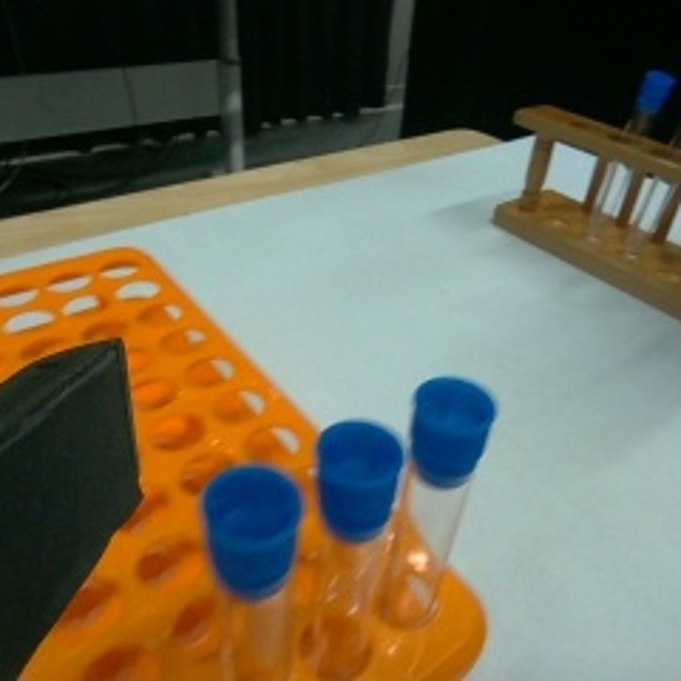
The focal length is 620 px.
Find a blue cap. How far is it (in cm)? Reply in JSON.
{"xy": [251, 500], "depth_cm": 10.1}
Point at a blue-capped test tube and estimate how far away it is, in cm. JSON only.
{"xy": [659, 80], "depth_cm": 36.0}
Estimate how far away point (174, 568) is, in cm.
16.8
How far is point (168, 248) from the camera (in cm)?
39.8
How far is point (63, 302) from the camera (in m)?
0.259
